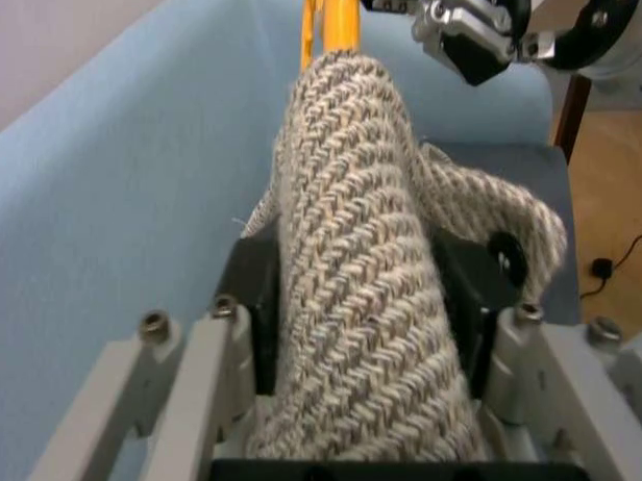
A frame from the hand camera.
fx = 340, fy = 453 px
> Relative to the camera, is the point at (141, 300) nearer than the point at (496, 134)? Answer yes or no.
Yes
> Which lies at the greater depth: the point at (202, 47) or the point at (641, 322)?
The point at (641, 322)
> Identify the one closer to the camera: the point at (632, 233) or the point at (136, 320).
The point at (136, 320)
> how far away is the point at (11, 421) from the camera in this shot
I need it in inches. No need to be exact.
15 in
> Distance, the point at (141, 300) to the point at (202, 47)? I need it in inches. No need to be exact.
14 in
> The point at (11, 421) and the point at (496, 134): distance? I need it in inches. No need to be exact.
33 in
